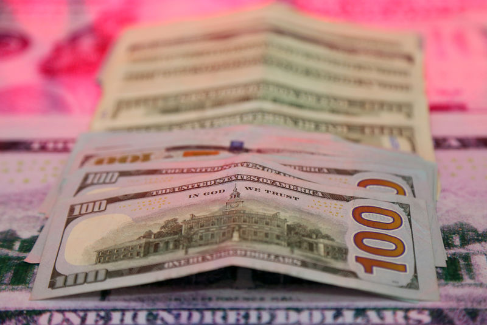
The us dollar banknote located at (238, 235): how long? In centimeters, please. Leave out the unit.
15.0

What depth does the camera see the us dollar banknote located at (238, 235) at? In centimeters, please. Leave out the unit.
29.9

